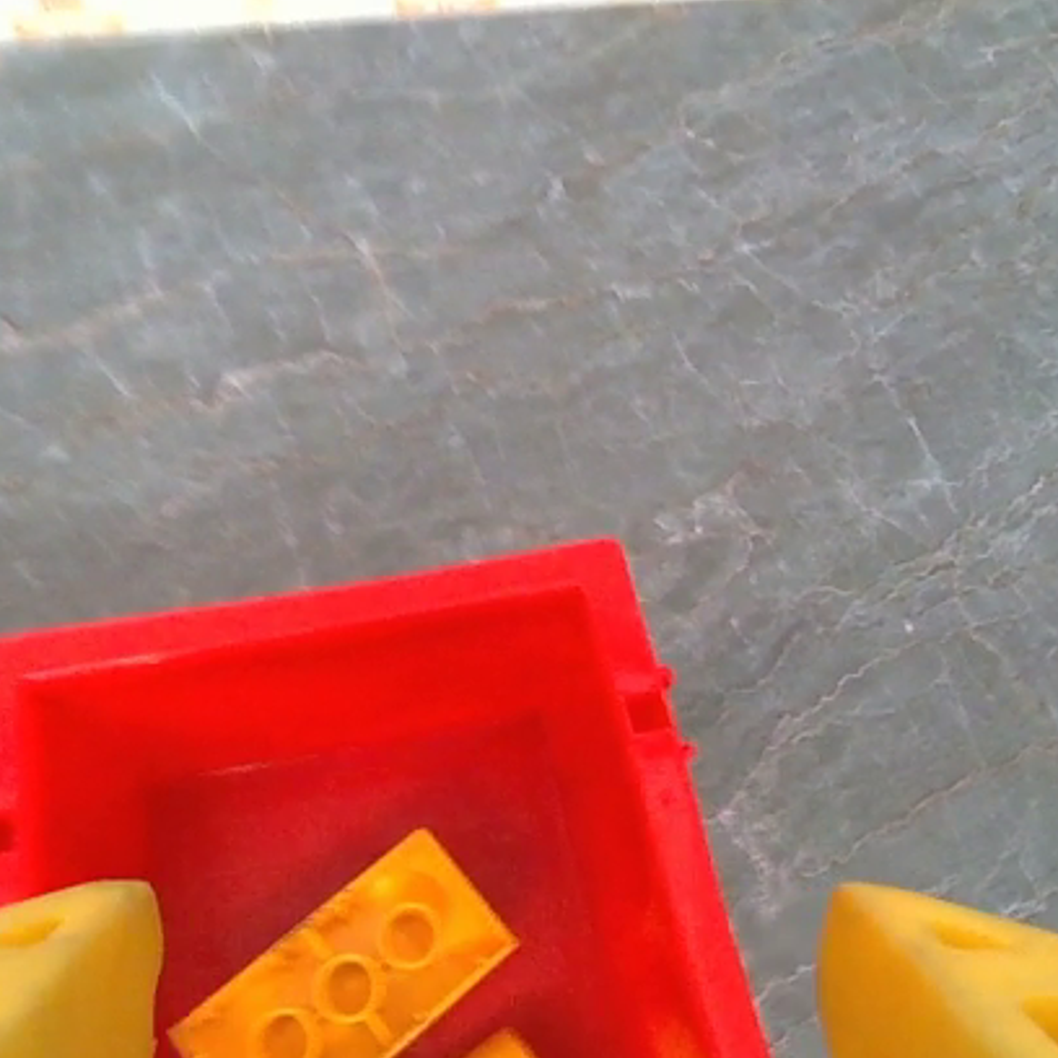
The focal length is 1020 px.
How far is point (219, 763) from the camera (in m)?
0.239
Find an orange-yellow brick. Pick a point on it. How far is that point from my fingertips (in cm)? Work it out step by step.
Where the fingertips would meet: at (494, 933), depth ≈ 9.3 cm
Orange-yellow brick: at (320, 1012), depth ≈ 19.9 cm
Ahead = object depth − fingertip depth = 19.9 − 9.3 = 10.6 cm
Right of the fingertips ≈ -3.4 cm
Down from the fingertips ≈ 5.6 cm
Distance = √(ahead² + right² + down²) = √(10.6² + (-3.4)² + 5.6²) = 12.5 cm
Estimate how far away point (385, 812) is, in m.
0.242
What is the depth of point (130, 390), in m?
0.293
